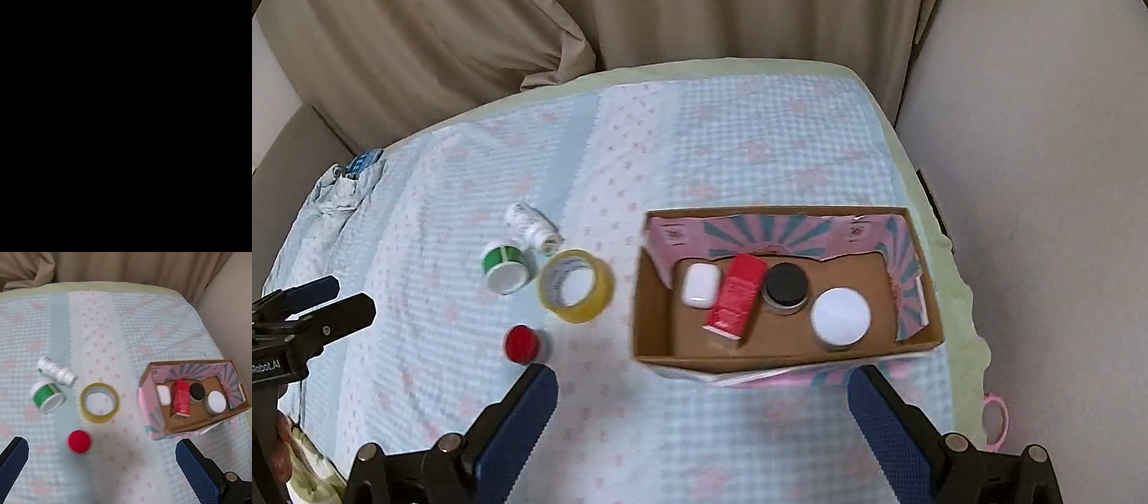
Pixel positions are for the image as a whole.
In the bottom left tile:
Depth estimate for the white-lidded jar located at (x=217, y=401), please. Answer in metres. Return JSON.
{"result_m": 0.433}
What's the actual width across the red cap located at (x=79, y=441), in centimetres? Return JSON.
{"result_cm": 5.4}
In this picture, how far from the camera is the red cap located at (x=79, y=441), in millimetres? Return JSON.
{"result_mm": 369}
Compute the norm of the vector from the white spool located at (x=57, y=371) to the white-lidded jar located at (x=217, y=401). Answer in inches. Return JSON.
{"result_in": 18.1}
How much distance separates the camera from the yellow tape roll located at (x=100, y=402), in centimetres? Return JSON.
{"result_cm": 45.5}
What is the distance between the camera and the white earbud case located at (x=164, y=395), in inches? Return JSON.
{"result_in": 17.8}
